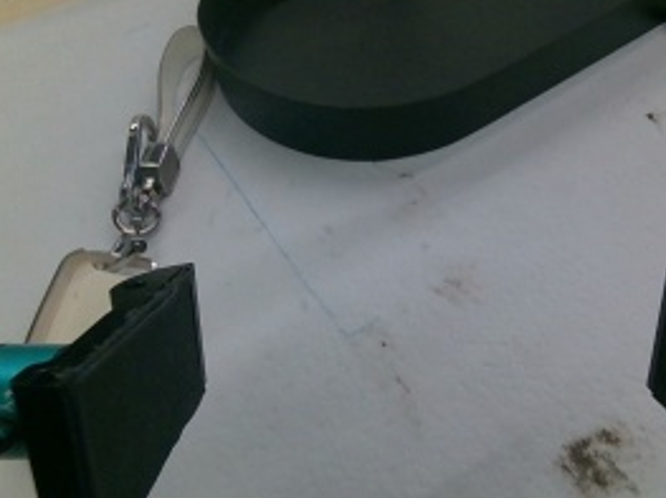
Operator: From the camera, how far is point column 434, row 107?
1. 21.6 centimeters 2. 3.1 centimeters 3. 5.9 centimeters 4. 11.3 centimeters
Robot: 1
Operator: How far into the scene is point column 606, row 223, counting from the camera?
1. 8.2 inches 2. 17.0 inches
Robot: 1
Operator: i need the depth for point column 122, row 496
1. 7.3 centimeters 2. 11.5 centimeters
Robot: 1
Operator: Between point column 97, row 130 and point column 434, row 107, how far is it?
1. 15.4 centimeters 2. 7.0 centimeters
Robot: 1
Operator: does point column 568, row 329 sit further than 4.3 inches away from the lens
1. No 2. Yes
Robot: 2
